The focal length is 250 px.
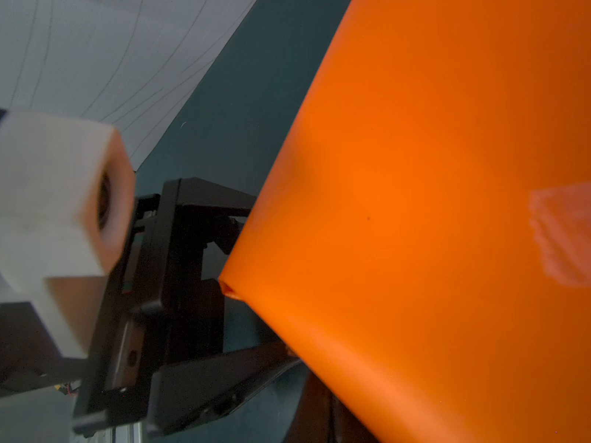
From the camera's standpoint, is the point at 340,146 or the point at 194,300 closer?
the point at 340,146

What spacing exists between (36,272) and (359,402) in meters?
0.089

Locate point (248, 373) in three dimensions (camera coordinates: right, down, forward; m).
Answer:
(-0.020, 0.061, 0.113)

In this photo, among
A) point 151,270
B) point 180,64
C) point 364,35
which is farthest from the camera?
point 180,64

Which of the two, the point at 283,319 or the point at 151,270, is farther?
the point at 151,270

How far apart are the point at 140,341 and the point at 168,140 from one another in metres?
0.431

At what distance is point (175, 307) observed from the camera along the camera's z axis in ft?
0.432

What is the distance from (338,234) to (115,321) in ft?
0.358

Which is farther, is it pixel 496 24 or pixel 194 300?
pixel 194 300

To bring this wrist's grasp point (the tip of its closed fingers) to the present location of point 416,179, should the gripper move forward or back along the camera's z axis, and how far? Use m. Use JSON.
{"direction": "back", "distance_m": 0.030}

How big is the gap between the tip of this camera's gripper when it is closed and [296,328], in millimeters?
25

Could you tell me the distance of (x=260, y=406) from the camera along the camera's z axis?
0.175 metres

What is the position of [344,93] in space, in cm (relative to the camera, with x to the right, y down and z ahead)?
(2.0, -4.7, 9.4)

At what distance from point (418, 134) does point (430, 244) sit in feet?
0.102

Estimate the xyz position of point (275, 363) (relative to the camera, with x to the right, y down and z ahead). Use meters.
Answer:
(-0.008, 0.061, 0.119)

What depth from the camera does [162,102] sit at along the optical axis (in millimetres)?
503

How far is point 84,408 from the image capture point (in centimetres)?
10.5

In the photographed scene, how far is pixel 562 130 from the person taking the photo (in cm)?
4.7

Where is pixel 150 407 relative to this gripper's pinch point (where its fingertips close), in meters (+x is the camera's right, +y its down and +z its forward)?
(-0.064, 0.017, 0.006)

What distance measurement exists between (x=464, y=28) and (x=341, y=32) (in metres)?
0.061

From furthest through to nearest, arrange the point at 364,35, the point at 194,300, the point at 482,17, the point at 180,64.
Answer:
the point at 180,64 → the point at 194,300 → the point at 364,35 → the point at 482,17

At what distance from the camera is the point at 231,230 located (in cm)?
17.1

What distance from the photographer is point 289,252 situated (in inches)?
3.42

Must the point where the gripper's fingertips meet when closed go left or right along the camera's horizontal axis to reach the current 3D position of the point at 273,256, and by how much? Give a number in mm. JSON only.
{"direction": "left", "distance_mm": 19}

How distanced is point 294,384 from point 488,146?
165mm

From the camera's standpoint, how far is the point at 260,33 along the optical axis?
385 mm

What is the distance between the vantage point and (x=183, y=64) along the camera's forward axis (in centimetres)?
48.5
